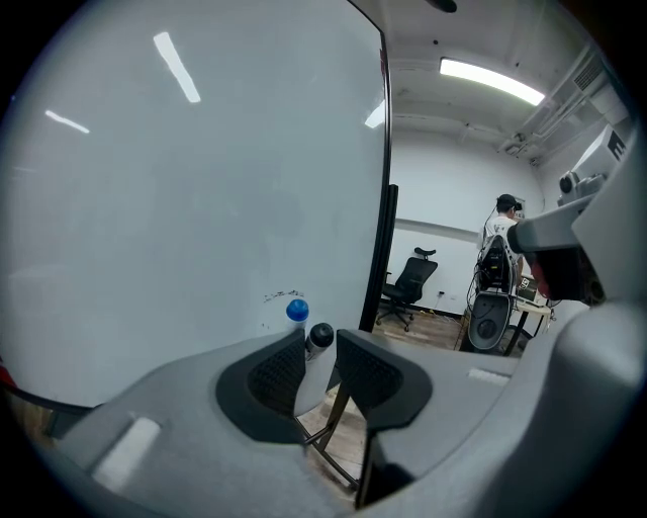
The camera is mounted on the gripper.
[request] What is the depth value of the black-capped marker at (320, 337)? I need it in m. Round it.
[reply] 0.10 metres
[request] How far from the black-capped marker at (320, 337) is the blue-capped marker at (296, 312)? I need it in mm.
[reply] 27 millimetres
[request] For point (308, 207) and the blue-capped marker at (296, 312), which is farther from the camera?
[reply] point (308, 207)
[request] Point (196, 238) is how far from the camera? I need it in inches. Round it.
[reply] 4 inches
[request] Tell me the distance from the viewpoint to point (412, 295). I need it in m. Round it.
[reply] 1.85 metres
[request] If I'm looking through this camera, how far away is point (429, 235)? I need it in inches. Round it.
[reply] 85 inches
